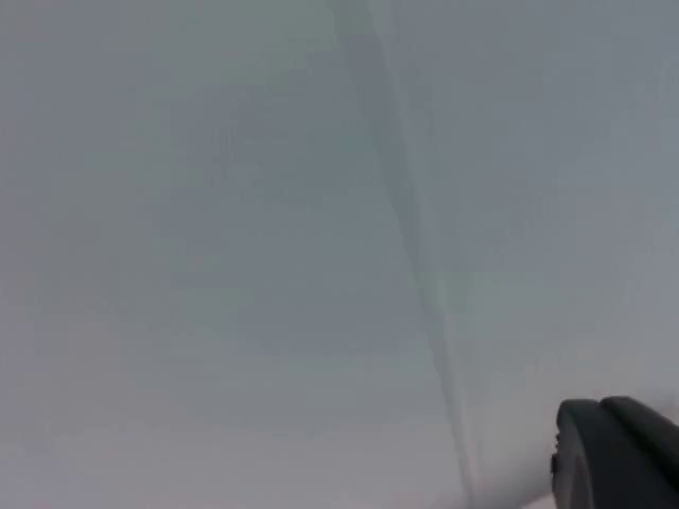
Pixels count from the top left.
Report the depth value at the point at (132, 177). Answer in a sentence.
The camera is separated from the point at (132, 177) by 0.412 metres.
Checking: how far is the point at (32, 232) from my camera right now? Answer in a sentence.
The point at (32, 232) appears at a camera distance of 0.403 metres.
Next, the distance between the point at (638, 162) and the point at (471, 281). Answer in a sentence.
Taking depth into account, the point at (638, 162) and the point at (471, 281) are 0.195 metres apart.
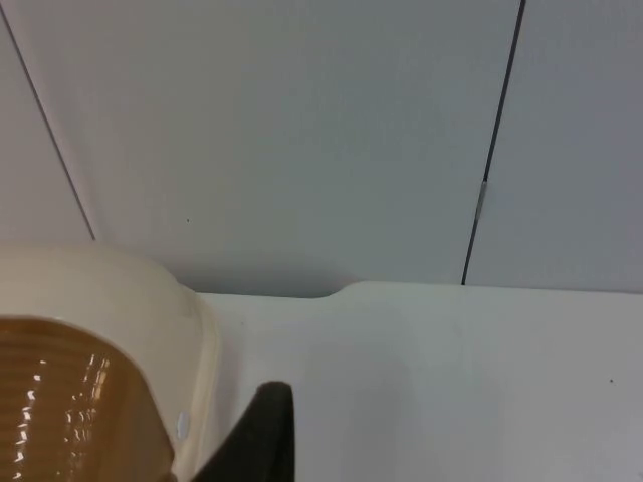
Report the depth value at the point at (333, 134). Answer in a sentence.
The camera is separated from the point at (333, 134) by 0.528 metres.
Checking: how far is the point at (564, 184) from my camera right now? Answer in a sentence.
The point at (564, 184) appears at a camera distance of 0.543 metres.
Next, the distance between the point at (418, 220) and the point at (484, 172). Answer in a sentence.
Taking depth into account, the point at (418, 220) and the point at (484, 172) are 0.082 metres apart.
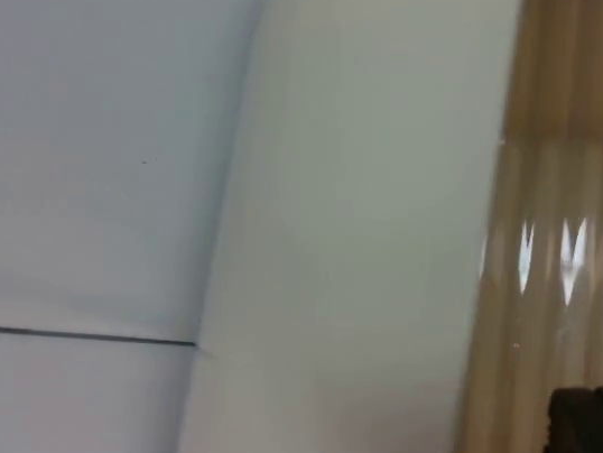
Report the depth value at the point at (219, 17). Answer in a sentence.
The camera is separated from the point at (219, 17) by 0.480 metres.
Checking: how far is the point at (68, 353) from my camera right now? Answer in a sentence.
The point at (68, 353) appears at a camera distance of 0.407 metres.
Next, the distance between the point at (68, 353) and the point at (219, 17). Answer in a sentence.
Taking depth into account, the point at (68, 353) and the point at (219, 17) are 0.243 metres apart.
